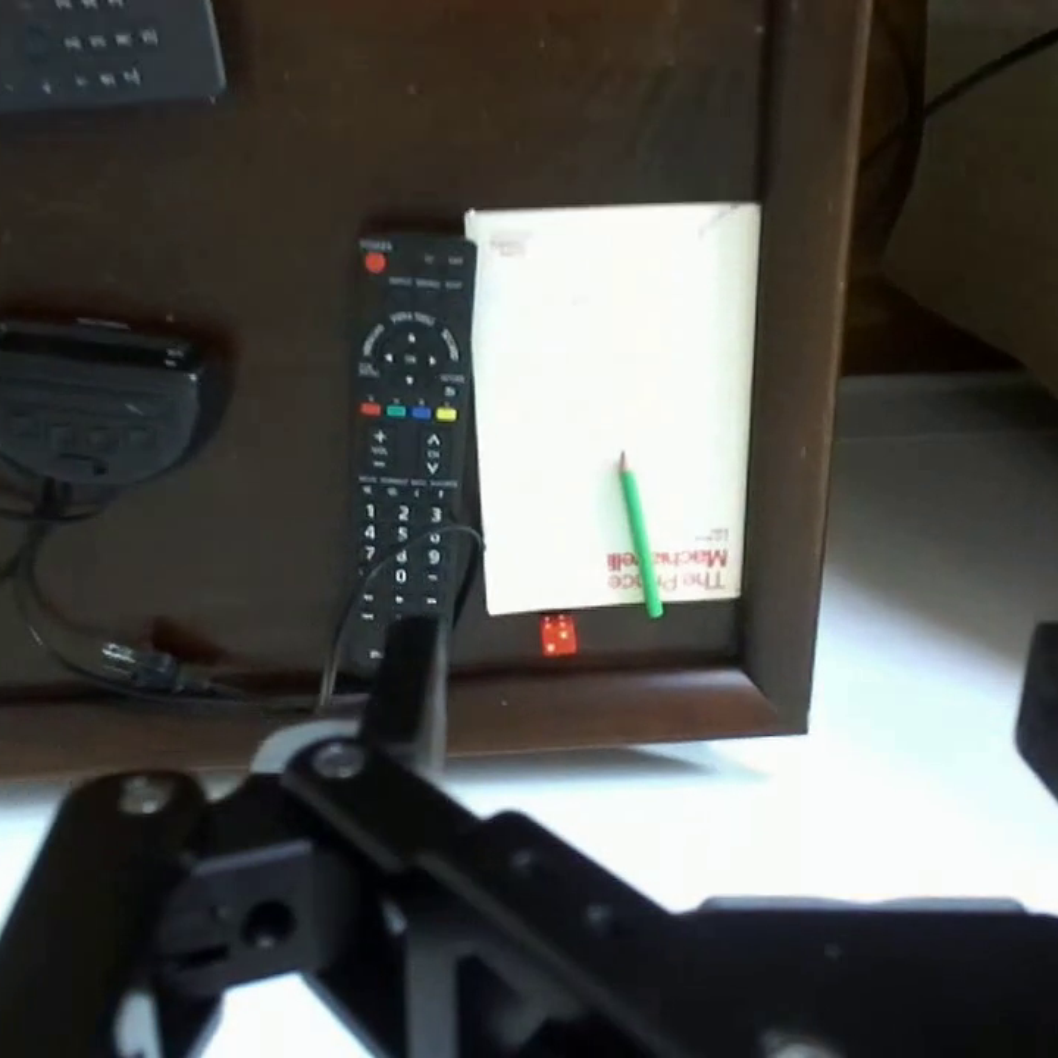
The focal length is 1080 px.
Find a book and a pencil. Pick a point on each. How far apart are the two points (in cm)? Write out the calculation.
Book: pixel (601, 351), depth: about 47.9 cm
Pencil: pixel (639, 544), depth: about 50.8 cm
Difference in the image plane: about 8.8 cm
Depth difference = 50.8 - 47.9 = 2.9 cm
Total distance = sqrt(difference in the image plane^2 + depth difference^2) = sqrt(8.8^2 + 2.9^2) = 9.3 cm
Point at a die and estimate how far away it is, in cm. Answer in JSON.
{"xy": [557, 635], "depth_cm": 53.1}
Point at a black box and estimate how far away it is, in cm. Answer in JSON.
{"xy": [85, 403], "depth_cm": 44.2}
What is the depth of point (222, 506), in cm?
50.7
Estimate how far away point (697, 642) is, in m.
0.541
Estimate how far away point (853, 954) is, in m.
0.090
